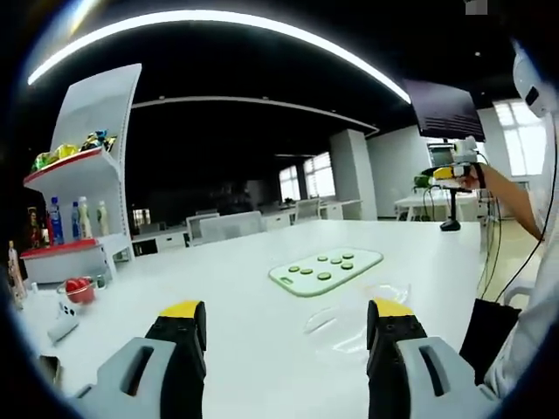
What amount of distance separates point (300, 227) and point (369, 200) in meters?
3.847

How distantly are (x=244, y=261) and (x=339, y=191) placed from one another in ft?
15.066

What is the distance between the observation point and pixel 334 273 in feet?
1.327

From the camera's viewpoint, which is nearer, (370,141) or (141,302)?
(141,302)

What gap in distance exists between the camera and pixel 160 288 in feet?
1.329

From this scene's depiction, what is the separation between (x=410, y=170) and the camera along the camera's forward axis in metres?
3.946

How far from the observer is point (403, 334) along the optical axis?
5.6 cm

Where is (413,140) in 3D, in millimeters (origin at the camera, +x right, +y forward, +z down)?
(3369, 3706, -1907)

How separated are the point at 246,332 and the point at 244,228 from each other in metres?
1.046

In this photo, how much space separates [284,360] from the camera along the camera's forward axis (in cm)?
17.1

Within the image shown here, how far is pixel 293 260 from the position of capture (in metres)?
0.572

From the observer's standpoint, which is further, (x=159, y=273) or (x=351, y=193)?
(x=351, y=193)

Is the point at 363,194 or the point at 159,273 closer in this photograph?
the point at 159,273

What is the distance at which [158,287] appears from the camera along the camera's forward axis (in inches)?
16.19

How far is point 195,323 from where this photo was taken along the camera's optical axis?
7.4 centimetres

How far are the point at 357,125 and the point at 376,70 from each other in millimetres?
2667

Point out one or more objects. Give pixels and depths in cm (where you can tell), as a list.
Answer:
- white table (236, 288): 40.6 cm
- pale green cutting board (314, 270): 45.1 cm
- clear petri dish (349, 323)

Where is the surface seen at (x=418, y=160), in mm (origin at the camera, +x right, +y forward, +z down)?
(3429, 3688, -1351)
